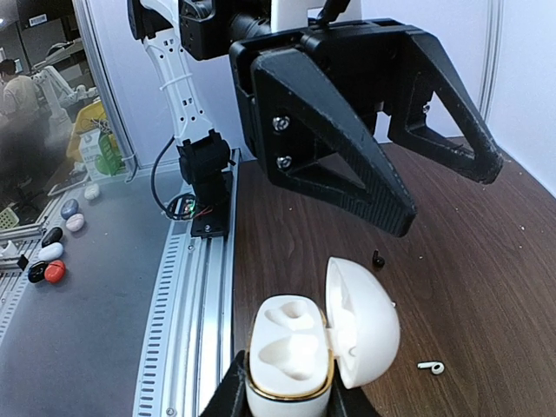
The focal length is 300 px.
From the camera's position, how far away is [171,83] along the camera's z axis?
16.28 inches

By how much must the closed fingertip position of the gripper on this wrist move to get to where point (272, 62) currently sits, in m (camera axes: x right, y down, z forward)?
(-0.005, -0.106, 0.006)

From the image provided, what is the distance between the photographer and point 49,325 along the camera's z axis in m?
0.367

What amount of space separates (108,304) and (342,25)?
0.485 metres

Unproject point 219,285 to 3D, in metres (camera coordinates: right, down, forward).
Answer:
(-0.093, 0.116, 0.420)

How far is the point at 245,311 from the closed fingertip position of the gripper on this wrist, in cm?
30.9

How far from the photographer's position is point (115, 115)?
627 millimetres

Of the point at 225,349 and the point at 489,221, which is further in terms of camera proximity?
the point at 489,221

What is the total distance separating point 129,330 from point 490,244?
0.589 metres

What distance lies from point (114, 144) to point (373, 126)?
2.557 ft

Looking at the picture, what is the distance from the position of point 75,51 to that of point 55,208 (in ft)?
1.418

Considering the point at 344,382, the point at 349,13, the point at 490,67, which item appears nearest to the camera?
the point at 344,382

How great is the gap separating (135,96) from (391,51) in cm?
66.2

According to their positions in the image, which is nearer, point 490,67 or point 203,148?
point 203,148

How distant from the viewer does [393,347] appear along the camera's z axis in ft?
0.207

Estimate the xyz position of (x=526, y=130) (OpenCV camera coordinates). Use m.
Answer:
(0.625, -0.194, 0.554)

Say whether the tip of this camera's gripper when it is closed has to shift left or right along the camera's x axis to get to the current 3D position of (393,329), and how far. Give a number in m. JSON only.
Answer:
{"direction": "right", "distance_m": 0.026}

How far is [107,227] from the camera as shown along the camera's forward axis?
55.6cm

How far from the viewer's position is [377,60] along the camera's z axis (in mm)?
128

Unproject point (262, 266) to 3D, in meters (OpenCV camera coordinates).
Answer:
(-0.030, 0.091, 0.443)

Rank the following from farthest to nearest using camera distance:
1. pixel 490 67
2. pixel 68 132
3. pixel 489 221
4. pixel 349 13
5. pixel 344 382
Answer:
1. pixel 68 132
2. pixel 490 67
3. pixel 489 221
4. pixel 349 13
5. pixel 344 382

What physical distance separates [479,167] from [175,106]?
43.4cm

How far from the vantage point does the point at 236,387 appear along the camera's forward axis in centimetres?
7.2

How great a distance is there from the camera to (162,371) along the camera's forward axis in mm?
316

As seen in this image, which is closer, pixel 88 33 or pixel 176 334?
pixel 176 334

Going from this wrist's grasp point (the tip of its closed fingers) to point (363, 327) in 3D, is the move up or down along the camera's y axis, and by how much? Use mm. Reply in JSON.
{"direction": "up", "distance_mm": 26}

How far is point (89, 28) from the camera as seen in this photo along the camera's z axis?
483mm
